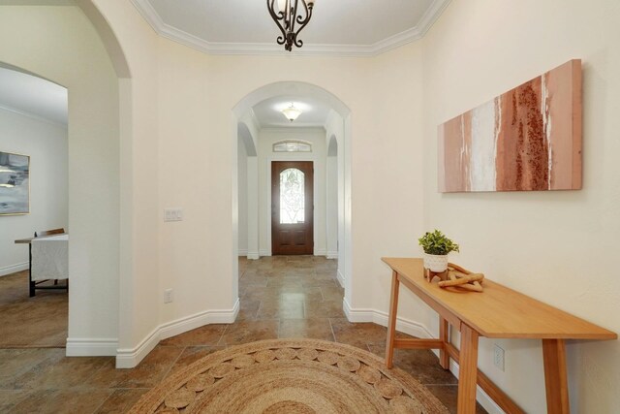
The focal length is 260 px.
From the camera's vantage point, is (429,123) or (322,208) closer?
(429,123)

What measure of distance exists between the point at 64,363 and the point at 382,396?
99.4 inches

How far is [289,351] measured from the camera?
226 cm

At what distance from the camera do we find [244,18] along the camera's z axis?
2361mm

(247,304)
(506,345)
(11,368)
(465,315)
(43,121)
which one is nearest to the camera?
(465,315)

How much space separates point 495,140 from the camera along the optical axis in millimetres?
1489

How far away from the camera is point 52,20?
2.13 metres

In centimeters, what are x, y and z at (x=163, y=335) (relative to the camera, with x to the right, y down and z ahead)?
(-139, 122, 246)

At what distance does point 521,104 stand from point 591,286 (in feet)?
2.90

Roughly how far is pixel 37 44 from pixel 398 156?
3281 millimetres

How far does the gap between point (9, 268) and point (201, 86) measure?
5.24 metres

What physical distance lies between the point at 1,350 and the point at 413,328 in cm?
376

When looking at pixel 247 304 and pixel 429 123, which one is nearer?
pixel 429 123

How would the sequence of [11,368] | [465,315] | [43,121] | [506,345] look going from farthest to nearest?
[43,121], [11,368], [506,345], [465,315]

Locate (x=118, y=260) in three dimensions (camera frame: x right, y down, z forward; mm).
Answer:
(-1624, 452, 2205)

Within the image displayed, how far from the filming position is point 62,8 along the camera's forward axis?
2.13 meters

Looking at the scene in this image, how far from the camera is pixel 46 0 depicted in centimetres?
199

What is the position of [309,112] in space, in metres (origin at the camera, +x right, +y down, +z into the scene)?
(-0.01, -1.84, 5.09)

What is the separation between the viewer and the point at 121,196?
2.07 meters

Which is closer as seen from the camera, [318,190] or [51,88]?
[51,88]

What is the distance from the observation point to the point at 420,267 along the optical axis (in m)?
1.90

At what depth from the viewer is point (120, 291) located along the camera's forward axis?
6.82 ft

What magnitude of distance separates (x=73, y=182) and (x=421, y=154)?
10.2 ft
